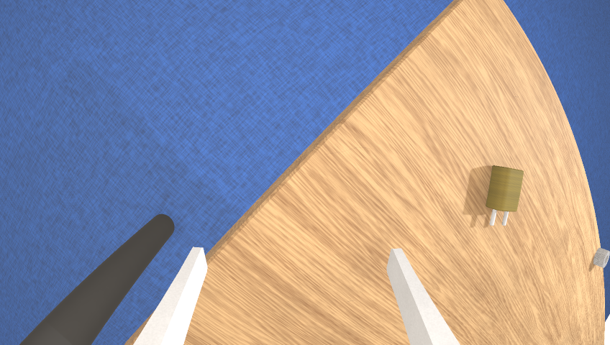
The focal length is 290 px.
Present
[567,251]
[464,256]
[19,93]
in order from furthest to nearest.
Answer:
[19,93]
[567,251]
[464,256]

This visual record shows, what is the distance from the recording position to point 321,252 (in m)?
0.21

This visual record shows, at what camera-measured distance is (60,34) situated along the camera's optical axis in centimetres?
76.3

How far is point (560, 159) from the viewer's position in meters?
0.25

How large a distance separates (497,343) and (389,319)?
204mm

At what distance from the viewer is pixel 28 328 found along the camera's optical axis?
0.85 metres

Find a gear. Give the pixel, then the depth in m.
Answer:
(601, 257), 0.293 m

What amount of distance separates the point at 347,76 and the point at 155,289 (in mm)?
1085

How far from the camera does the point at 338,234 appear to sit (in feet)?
0.69

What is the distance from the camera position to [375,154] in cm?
20.7

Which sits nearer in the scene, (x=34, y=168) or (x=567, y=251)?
(x=567, y=251)

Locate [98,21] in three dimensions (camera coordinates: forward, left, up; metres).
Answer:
(0.795, 0.787, 0.573)

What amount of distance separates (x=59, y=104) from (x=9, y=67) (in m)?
0.40

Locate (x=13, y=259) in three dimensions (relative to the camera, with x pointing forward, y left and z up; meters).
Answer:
(0.812, 1.369, -0.410)

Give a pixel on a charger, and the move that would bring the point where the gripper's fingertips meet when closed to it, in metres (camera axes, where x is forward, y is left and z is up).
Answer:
(503, 191), offset (0.081, -0.177, 0.024)

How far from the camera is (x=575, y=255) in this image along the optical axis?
0.29m

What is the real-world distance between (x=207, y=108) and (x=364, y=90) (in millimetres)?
807

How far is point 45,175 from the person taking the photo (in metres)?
0.82

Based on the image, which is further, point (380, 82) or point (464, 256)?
point (464, 256)
